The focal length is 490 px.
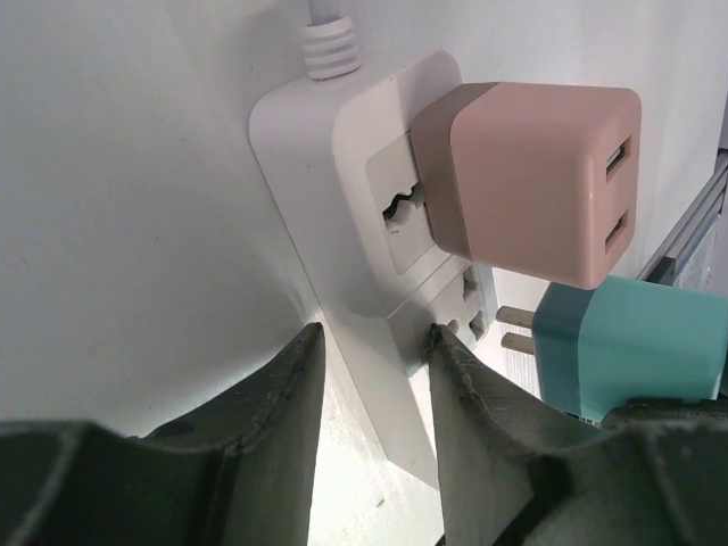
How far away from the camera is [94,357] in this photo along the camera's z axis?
0.11 meters

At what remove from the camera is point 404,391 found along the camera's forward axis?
153 mm

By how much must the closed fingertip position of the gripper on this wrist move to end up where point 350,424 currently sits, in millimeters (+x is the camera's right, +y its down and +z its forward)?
(-9, 38, 32)

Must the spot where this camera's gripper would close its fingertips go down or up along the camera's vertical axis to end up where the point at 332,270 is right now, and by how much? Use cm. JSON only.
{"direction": "up", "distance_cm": 1.9}

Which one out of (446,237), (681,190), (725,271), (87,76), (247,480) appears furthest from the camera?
(725,271)

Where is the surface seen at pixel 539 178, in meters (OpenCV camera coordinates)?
(0.036, -0.020, 0.100)

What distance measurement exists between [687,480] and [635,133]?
0.09 m

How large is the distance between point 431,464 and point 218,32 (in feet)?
0.50

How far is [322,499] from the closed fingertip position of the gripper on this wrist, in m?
0.07

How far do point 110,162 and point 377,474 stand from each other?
157mm

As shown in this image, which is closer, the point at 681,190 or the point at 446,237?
the point at 446,237

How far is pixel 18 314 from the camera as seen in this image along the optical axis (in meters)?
0.10

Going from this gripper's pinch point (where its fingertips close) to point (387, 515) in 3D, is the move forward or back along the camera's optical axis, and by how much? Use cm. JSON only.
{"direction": "forward", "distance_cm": 6.7}

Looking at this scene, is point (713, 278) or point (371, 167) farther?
point (713, 278)

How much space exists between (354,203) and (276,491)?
0.206 feet

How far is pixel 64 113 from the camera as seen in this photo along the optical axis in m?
0.10

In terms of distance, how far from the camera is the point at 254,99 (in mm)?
122

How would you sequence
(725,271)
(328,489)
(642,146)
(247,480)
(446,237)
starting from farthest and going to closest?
(725,271), (642,146), (328,489), (446,237), (247,480)

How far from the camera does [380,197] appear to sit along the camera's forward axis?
0.12m

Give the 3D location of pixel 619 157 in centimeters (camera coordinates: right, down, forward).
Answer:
(5.4, -2.5, 10.1)

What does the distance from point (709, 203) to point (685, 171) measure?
0.425 feet

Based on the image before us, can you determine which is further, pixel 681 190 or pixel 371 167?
pixel 681 190

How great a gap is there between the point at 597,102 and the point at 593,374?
0.235 ft

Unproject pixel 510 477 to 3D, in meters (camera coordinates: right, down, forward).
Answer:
(0.016, 0.023, 0.054)

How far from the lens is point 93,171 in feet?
0.33

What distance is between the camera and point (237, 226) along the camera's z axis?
127mm

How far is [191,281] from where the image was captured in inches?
4.81
